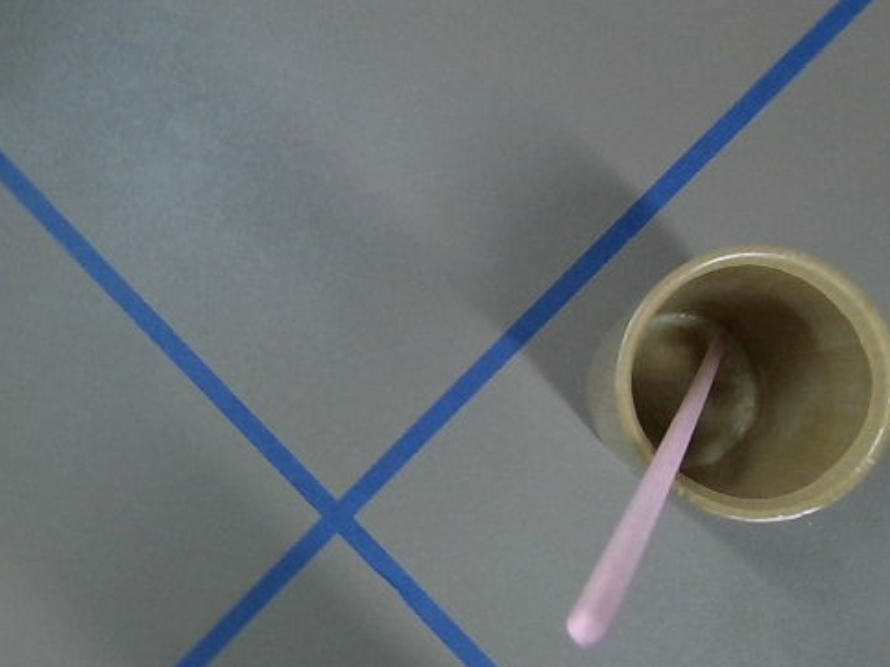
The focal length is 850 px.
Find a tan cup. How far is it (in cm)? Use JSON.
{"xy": [802, 407], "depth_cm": 31.2}
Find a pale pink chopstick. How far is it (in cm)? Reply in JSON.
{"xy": [597, 606], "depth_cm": 17.8}
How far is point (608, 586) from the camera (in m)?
0.185
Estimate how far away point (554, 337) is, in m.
0.381
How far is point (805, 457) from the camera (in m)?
0.282
